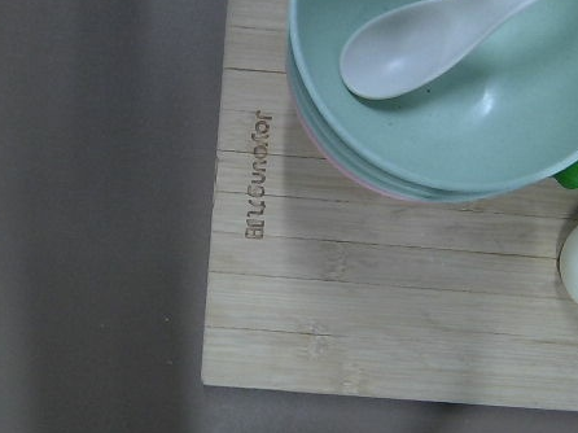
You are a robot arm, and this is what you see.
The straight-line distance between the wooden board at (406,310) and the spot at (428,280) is 2.0 cm.
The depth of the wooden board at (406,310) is 33.1 cm.
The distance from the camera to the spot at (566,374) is 33.5 cm.
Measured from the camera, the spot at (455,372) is 33.3 cm away.
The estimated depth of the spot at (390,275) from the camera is 33.1 cm.
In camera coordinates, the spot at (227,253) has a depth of 32.9 cm.
